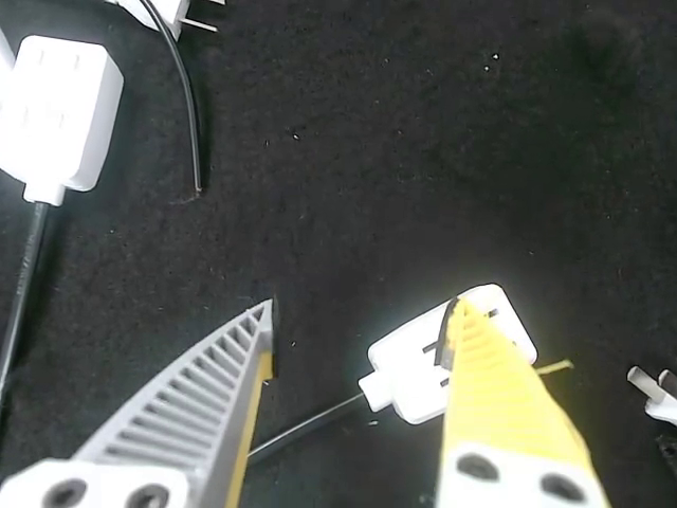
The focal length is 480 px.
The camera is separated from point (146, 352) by 6.4 inches.
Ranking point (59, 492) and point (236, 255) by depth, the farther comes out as point (236, 255).
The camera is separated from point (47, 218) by 6.5 inches.
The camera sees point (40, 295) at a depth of 6.5 inches.
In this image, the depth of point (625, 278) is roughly 7.1 inches.
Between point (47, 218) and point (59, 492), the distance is 4.8 inches.
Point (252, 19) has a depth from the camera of 7.7 inches.
